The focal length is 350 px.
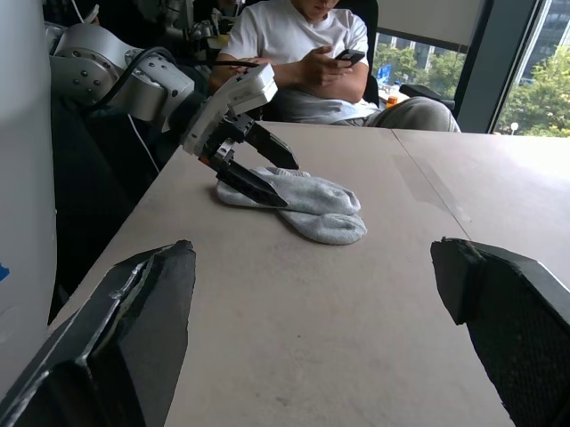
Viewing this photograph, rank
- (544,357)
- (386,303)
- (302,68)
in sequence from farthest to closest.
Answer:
1. (302,68)
2. (386,303)
3. (544,357)

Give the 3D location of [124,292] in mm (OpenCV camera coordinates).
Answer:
(-32, 16, 69)

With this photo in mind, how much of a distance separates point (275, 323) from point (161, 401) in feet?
0.708

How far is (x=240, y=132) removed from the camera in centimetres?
34.6

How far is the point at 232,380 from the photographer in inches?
9.32

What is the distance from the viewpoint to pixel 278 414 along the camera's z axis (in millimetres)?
218

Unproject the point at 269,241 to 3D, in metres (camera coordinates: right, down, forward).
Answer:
(-0.017, 0.032, 0.377)

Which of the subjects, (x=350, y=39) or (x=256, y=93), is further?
(x=350, y=39)

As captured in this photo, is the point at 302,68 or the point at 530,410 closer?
the point at 530,410

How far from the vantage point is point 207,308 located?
0.291 meters

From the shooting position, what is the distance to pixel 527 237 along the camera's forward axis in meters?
0.389

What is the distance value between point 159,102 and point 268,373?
0.887 feet

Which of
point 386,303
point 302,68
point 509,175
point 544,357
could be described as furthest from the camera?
point 302,68

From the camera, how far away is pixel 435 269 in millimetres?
103

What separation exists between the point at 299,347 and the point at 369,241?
0.525 feet

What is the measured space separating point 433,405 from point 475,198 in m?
0.326

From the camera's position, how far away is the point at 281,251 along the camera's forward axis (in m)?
0.363

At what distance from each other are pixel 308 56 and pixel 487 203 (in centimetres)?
64.4

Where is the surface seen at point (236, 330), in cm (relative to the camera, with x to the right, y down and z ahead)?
(-3.8, 9.3, 27.3)

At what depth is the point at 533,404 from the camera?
67 millimetres

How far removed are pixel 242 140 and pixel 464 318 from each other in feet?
0.970

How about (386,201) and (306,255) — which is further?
(386,201)

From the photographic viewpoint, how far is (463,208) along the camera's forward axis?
1.462 ft
